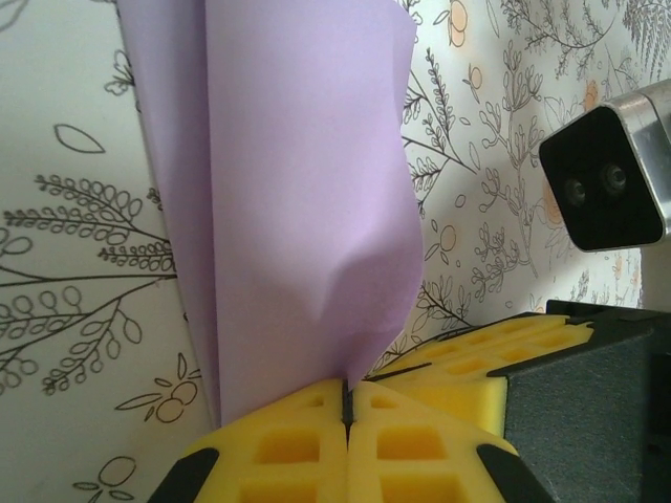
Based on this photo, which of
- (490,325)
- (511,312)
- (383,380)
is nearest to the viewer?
(383,380)

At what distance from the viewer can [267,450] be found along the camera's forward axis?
0.069 metres

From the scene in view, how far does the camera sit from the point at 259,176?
7.9 cm

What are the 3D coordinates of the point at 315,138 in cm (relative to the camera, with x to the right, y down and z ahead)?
(-0.5, -2.3, 8.5)

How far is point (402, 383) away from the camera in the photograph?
102 mm

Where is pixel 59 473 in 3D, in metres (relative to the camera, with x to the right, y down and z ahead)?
(-0.046, 0.037, 0.067)

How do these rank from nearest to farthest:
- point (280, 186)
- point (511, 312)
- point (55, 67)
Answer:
point (55, 67)
point (280, 186)
point (511, 312)

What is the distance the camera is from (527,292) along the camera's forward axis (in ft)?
0.610

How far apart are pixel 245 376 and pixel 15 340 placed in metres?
0.039

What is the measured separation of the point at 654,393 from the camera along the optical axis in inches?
3.69

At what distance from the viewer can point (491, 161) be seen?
15.0cm

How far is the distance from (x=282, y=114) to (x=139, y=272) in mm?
40

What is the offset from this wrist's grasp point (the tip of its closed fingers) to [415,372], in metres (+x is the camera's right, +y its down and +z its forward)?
(0.018, -0.003, 0.014)

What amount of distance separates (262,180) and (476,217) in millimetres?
94

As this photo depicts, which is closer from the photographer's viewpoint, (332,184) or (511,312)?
(332,184)

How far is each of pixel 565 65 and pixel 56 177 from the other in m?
0.207

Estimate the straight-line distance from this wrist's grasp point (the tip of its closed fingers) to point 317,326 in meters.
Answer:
0.020

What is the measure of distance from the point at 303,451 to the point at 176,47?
0.074 metres

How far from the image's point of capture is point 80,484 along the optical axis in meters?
0.069

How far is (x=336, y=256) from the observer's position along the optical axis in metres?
0.090

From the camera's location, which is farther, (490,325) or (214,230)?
(490,325)

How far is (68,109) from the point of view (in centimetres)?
6.2

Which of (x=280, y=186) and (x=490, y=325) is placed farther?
(x=490, y=325)

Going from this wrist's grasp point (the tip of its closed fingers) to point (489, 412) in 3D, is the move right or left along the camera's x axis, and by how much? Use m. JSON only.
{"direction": "right", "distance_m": 0.030}

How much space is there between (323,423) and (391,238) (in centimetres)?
4.9

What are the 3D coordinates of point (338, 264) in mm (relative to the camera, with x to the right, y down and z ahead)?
(0, 3, 91)

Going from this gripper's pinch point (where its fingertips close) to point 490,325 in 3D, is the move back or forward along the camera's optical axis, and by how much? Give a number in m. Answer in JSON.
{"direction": "forward", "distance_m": 0.041}
